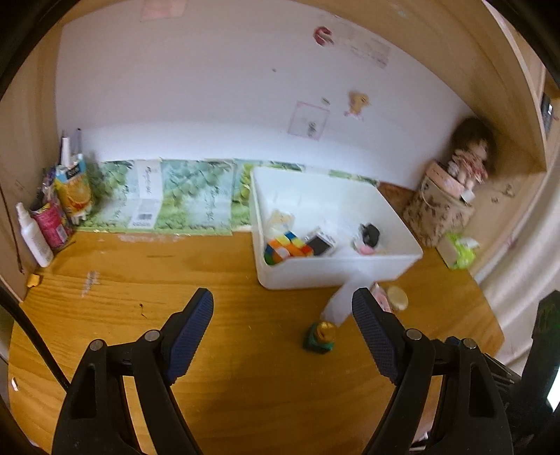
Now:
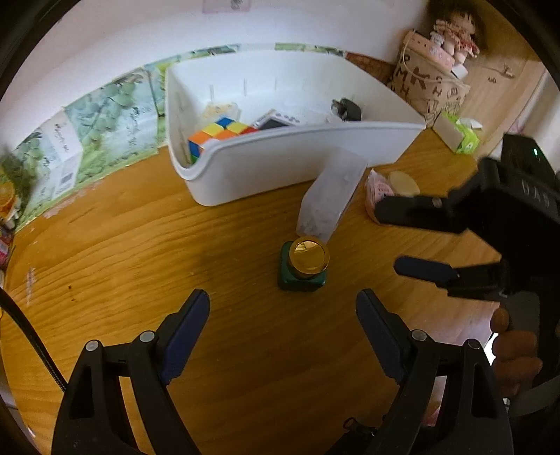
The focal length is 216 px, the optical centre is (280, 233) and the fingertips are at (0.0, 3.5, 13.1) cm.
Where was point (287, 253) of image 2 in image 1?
[315, 327]
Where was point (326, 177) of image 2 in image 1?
[345, 289]
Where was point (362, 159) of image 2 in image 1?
[370, 280]
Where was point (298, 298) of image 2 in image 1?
[312, 356]
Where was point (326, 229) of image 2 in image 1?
[338, 319]
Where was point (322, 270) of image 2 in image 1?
[332, 341]
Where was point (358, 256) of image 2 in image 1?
[354, 338]
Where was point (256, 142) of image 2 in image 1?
[310, 261]
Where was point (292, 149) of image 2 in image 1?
[329, 267]
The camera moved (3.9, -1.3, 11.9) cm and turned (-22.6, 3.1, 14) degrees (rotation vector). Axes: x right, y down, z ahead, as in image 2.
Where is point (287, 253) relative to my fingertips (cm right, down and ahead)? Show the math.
Same point in image 1: (315, 327)
Lens distortion: too large to triangulate
Estimated depth ≈ 16.7 cm
Right of the camera = (x - centre x) · depth / focal length = (287 - 280) · 16.7 / 216 = 0.5 cm
Down from the camera = (y - centre y) · depth / focal length = (253 - 233) · 16.7 / 216 = 1.5 cm
Offset = (right, down, depth) - fingertips = (0.5, 1.5, 16.7) - (0.0, 3.5, 13.1) = (0.5, -2.0, 3.6) cm
If I closed now, would that point be between the fingertips? no
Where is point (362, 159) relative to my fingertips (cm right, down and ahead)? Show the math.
Same point in image 1: (370, 280)
Lens distortion: too large to triangulate
Estimated depth ≈ 18.8 cm
Right of the camera ≈ 7.9 cm
Down from the camera ≈ -7.2 cm
Offset = (right, down, depth) - fingertips = (7.9, -7.2, 18.8) - (0.0, 3.5, 13.1) = (7.9, -10.7, 5.7) cm
If I closed now, would that point be between the fingertips? no
